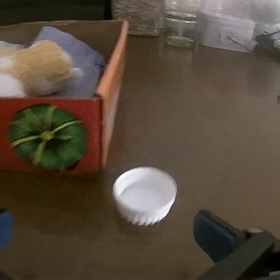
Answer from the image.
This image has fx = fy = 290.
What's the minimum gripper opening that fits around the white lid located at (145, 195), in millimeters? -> 42 mm
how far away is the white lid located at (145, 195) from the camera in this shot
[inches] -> 7.6 in
